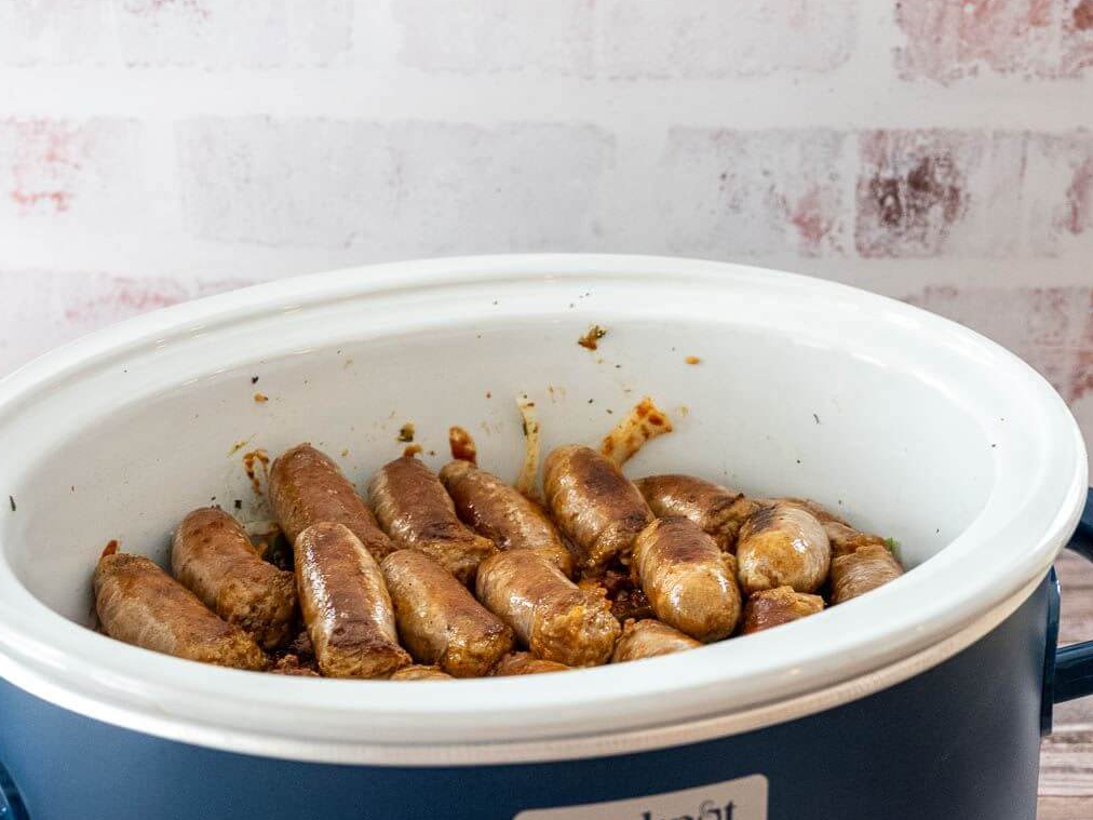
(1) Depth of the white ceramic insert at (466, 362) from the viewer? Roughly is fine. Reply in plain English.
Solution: The depth is 93 cm.
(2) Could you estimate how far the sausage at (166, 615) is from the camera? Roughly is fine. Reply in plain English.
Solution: Maybe 80 cm.
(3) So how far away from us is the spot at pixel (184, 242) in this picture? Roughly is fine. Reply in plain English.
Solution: It's roughly 111 cm from the lens.
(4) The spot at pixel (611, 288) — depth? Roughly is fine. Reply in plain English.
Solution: Roughly 93 cm.
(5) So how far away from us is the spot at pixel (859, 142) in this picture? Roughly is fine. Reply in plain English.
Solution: The depth is 108 cm.
